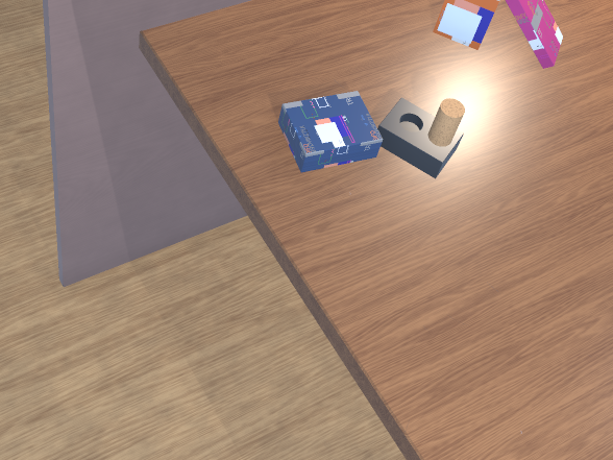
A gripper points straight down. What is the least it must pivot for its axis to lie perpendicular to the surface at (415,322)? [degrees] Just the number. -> 0
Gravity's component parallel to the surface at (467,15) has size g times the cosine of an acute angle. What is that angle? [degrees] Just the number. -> 0
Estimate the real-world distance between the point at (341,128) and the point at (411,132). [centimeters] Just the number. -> 7.7
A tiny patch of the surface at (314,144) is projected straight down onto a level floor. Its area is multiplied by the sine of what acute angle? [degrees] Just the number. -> 90
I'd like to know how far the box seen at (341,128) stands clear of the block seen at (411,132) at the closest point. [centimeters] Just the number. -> 0.5
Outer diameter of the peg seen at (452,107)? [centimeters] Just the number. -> 2.6
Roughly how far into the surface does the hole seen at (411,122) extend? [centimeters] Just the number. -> 1.4
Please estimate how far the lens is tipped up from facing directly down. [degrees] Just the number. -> 36
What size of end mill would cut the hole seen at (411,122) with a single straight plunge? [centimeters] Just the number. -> 2.6
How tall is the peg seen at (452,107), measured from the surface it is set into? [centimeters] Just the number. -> 4.7
